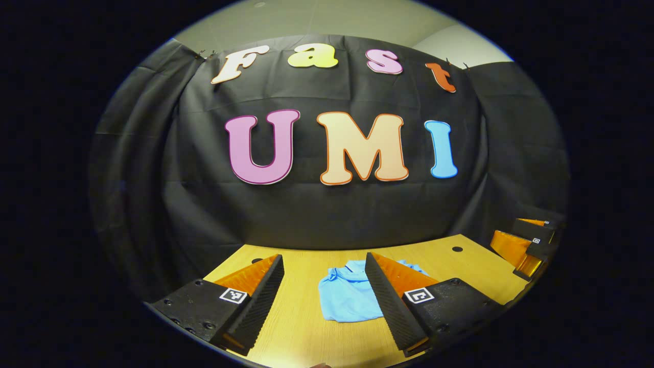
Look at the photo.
Find the depth of the spot at pixel x=389, y=191. Report lengths in inches.
23.2 inches
Estimate depth: the light blue shirt at pixel x=345, y=299. Report lengths in inches.
13.2 inches
From where this photo was taken, how far away is the spot at pixel x=278, y=230? Report lengths in inches.
24.2 inches
Looking at this photo, what's the depth of the spot at pixel x=234, y=131? Report lengths in inches.
20.9 inches
I'd like the distance from the camera to the spot at pixel x=214, y=136. Report lengths in inches.
20.9 inches
Estimate the distance between the camera and the spot at pixel x=251, y=182. Report lengths in inches.
22.1 inches
Need depth of the spot at pixel x=335, y=245 from the camera. Report lengths in inches.
25.2 inches
From where this photo was taken, how far away is the spot at pixel x=346, y=240? Report lengths in inches.
25.0 inches
